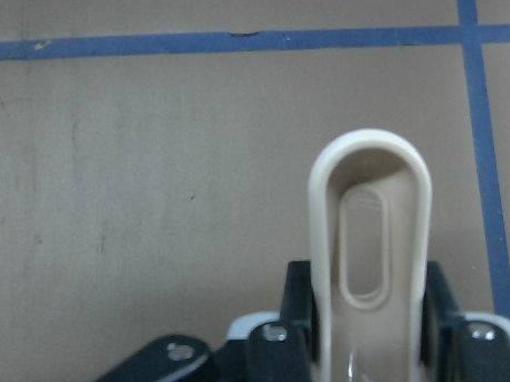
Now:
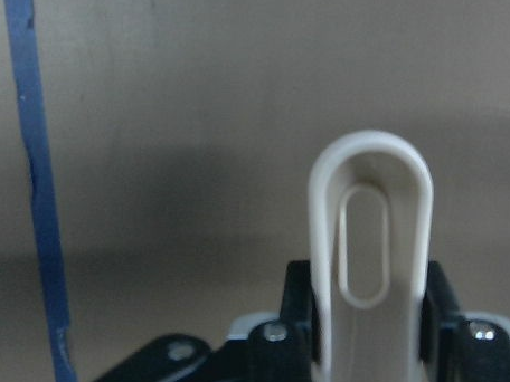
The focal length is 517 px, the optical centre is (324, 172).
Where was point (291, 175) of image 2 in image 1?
[190, 276]
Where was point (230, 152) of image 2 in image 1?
[134, 258]
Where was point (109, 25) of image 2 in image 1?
[35, 156]
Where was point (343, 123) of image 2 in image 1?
[236, 224]
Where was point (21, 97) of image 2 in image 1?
out of view
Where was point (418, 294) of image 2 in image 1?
moved
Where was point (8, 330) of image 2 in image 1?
out of view
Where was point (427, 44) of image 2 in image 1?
[302, 154]
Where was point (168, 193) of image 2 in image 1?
[74, 302]
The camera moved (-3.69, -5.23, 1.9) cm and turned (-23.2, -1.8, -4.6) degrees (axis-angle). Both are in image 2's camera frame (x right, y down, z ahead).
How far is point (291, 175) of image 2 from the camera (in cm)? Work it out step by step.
In image 1: (190, 276)
Lens distortion: small
Corrected for the turn = (190, 276) rotated by (23.2, 1.8, 4.6) degrees = (207, 53)
Parallax in y = 53 - 175 = -122 px
Pixels from centre = 53 - 172 = -119 px
Depth = (focal length × move down - pixels from centre × move ahead) / parallax = (517 × (-5.23) - (-119) × 1.9) / (-122) = (-2703.91 - (-226.1)) / (-122) = -2477.81 / (-122) = 20.3 cm
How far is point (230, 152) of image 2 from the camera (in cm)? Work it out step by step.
In image 1: (134, 258)
Lens distortion: small
Corrected for the turn = (134, 258) rotated by (23.2, 1.8, 4.6) degrees = (151, 31)
Parallax in y = 31 - 152 = -121 px
Pixels from centre = 31 - 172 = -141 px
Depth = (focal length × move down - pixels from centre × move ahead) / parallax = (517 × (-5.23) - (-141) × 1.9) / (-121) = (-2703.91 - (-267.9)) / (-121) = -2436.01 / (-121) = 20.1 cm
